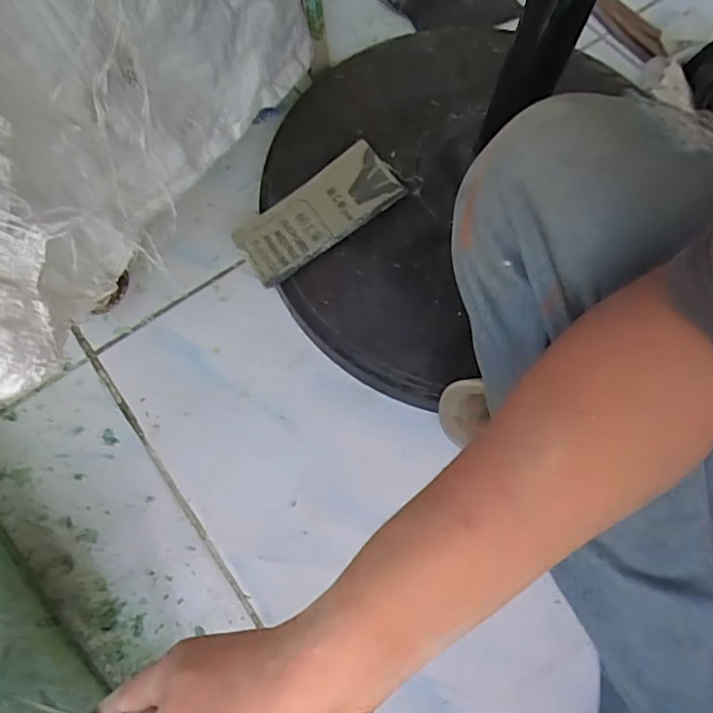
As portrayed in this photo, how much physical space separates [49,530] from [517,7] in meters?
0.686

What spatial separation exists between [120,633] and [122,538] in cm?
6.4

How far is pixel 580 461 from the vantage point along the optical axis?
217mm

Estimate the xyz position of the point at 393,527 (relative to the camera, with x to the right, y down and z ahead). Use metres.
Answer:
(0.015, 0.068, 0.221)

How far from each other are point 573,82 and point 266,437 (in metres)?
0.431

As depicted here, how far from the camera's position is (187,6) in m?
0.342

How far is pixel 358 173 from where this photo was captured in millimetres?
464

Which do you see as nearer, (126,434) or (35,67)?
(35,67)

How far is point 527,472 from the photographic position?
8.51 inches

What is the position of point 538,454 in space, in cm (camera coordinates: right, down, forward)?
(7.1, 3.8, 21.8)

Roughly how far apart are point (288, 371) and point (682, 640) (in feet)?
1.019

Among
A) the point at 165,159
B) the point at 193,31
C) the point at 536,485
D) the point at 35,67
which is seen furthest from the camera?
the point at 165,159

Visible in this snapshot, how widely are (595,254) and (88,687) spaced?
15.50 inches

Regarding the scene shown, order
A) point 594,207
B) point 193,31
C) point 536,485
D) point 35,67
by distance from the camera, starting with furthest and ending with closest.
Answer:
point 193,31
point 35,67
point 594,207
point 536,485

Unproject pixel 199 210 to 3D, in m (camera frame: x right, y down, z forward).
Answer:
(-0.145, -0.135, 0.512)

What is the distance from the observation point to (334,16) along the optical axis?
24.18 inches

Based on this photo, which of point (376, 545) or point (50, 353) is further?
point (50, 353)

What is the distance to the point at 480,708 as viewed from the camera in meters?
0.367

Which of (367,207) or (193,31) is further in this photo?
(367,207)

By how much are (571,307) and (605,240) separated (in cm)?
3.5

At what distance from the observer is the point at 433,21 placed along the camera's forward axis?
599 mm

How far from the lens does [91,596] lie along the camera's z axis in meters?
0.395

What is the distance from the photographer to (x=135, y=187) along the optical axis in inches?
16.01
